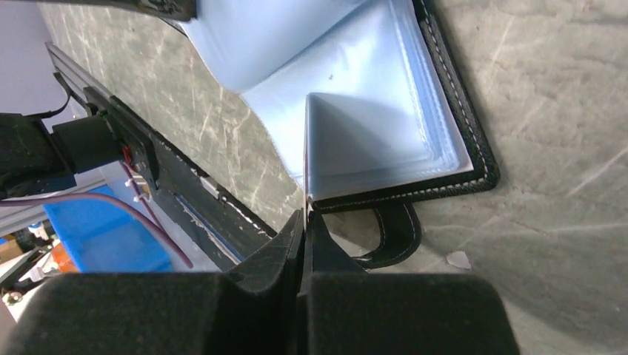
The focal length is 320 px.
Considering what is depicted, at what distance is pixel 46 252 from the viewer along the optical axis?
1146 millimetres

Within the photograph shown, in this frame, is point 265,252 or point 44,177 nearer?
point 265,252

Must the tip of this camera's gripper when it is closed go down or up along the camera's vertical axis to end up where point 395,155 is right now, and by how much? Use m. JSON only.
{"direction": "up", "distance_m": 0.026}

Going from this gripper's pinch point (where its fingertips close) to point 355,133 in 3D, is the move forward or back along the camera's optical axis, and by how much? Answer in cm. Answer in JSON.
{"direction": "back", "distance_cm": 1.8}

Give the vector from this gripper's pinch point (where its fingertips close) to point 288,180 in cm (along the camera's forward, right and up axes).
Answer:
(4.6, -1.3, 1.6)

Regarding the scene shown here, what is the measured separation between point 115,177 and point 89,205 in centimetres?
9.0

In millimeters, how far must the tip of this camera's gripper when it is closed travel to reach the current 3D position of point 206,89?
130

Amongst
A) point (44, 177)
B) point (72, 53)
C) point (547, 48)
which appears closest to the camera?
point (547, 48)

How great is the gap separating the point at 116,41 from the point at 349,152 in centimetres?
30.1

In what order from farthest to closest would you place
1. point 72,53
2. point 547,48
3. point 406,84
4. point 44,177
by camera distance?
point 72,53 > point 44,177 > point 406,84 > point 547,48

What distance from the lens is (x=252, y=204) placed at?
0.243 m

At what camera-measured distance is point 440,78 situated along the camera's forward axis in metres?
0.101

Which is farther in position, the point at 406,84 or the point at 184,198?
the point at 184,198

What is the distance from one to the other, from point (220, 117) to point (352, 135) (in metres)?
0.126

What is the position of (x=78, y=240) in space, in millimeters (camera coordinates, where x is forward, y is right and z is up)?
(544, -414, -111)

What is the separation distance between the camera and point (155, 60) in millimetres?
263

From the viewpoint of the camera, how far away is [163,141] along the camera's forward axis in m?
0.334

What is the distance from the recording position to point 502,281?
0.120m

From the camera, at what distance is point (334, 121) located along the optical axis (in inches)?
5.30

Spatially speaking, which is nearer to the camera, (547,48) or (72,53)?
(547,48)

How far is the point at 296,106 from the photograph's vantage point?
5.72 inches

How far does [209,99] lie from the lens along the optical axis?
0.224 meters

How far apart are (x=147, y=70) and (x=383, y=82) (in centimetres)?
25.5

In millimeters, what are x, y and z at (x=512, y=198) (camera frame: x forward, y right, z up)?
(105, 64, -7)

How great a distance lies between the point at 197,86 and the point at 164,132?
0.115 meters

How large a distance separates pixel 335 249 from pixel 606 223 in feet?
0.252

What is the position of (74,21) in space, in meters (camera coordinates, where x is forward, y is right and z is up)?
(0.388, -0.300, 0.188)
